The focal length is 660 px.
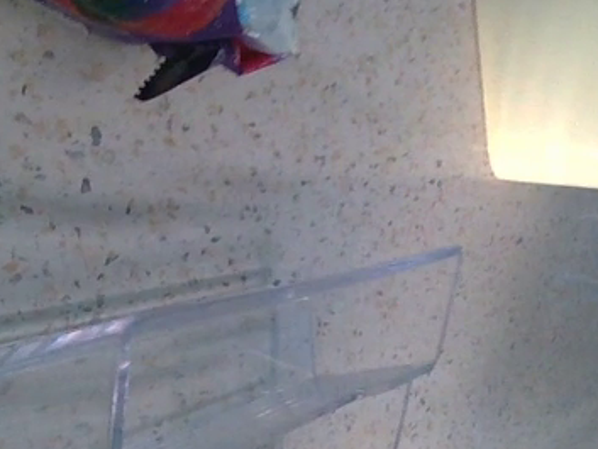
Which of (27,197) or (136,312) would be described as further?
(136,312)

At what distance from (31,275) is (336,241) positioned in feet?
0.37

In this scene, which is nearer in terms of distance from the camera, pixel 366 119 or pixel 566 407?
pixel 366 119

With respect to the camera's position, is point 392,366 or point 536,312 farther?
point 536,312

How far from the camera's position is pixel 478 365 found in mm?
339

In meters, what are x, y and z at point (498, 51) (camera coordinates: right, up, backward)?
(0.090, 0.077, -0.298)

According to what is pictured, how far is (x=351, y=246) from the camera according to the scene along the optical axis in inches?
9.39

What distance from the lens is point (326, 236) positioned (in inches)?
8.90

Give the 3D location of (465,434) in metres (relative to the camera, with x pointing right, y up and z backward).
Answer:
(0.084, -0.107, -0.334)

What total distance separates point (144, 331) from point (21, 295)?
1.41 inches

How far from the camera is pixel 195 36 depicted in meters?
0.12

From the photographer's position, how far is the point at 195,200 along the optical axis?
17.8 centimetres

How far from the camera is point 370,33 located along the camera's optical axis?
23.5cm

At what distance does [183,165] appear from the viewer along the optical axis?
174 mm

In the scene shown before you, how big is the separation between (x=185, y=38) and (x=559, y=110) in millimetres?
218

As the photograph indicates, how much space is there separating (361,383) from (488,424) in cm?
14.9

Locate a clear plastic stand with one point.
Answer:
(190,395)

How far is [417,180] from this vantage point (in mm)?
272
